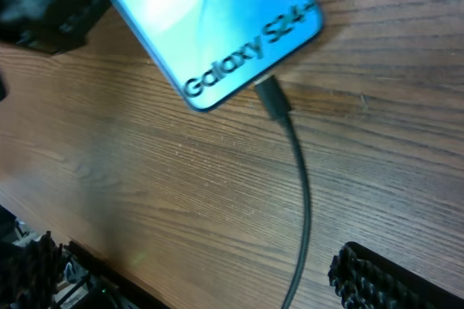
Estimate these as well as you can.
### If the gripper moves 10cm in the direction it points, is it still short of the phone, or not? (yes/no)
No

### Relative to the gripper's current aim, how far over and up or down is the phone? Use cm. Use signs: + is left and up.
[-0.5, +6.5]

